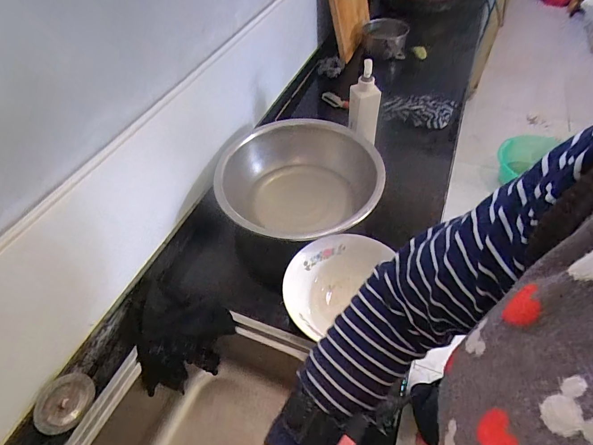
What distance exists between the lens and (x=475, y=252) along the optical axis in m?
0.26

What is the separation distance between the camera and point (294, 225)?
806 mm

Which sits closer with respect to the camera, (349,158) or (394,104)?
(349,158)

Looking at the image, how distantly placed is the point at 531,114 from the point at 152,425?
2527 millimetres

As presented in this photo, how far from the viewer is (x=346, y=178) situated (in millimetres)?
848

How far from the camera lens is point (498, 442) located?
19.6 centimetres

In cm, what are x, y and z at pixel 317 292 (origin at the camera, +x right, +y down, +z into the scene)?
(4.0, 13.5, 67.9)

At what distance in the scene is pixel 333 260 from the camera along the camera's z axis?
2.254 ft

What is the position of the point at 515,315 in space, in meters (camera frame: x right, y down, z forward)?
(0.126, 0.053, 0.203)

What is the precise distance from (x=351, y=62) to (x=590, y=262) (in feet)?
3.88

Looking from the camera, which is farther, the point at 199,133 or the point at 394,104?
the point at 199,133

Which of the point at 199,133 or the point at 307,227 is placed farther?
the point at 199,133

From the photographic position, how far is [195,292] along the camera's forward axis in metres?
0.69

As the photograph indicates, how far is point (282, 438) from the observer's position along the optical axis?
32.4 centimetres

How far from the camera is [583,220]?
0.599 ft

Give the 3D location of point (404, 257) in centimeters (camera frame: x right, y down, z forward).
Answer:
(10.4, 3.4, 33.9)

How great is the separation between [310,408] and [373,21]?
4.308ft

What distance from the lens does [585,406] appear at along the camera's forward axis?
0.519 feet

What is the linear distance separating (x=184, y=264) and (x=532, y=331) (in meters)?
0.65

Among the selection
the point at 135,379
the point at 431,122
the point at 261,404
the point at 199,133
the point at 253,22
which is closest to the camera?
the point at 135,379

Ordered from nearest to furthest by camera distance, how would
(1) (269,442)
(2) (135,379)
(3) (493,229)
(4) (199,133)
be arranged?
(3) (493,229), (1) (269,442), (2) (135,379), (4) (199,133)

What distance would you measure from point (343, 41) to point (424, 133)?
17.94 inches

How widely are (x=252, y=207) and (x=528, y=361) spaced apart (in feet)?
2.05
